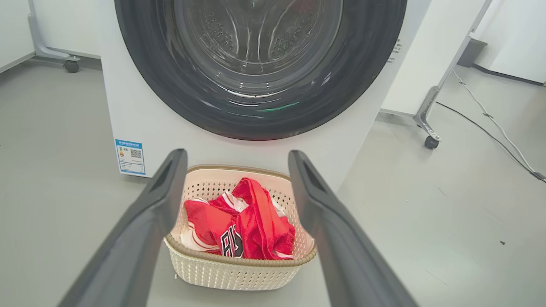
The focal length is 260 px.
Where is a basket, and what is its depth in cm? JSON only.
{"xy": [208, 269], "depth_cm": 41.3}
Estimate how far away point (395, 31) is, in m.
0.42
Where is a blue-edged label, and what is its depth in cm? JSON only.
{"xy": [130, 149], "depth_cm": 63.9}
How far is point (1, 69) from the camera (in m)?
0.92
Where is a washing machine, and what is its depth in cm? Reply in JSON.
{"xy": [259, 23], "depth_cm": 50.8}
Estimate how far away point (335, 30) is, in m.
0.47
